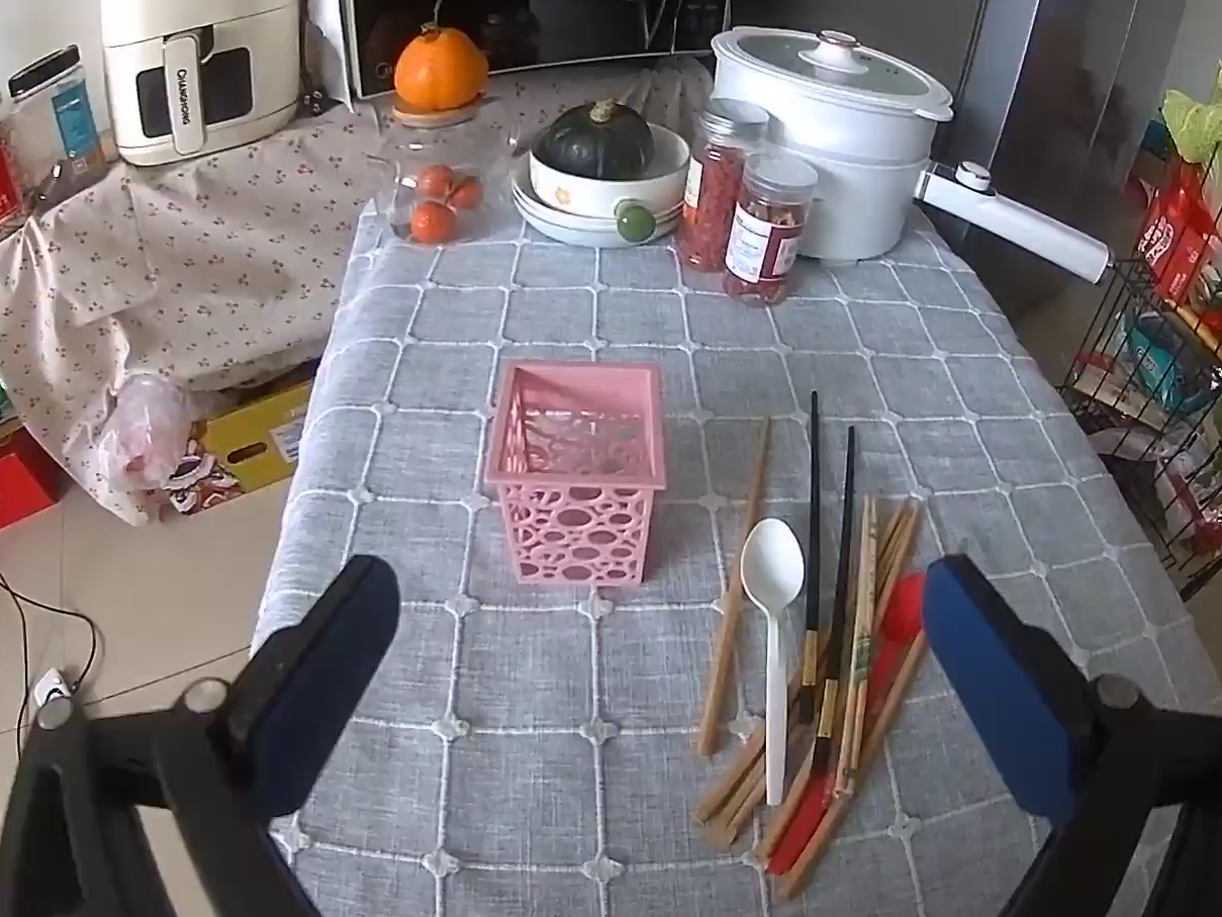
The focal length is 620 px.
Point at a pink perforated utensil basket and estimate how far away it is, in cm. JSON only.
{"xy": [577, 484], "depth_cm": 25.4}
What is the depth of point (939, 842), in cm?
21.9
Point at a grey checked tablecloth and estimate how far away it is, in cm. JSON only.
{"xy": [523, 861], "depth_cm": 21.0}
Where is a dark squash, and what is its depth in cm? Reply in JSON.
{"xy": [604, 164], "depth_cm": 51.7}
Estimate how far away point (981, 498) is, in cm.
38.5
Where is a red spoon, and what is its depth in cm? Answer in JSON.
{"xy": [886, 640], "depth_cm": 30.4}
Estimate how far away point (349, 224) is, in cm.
62.6
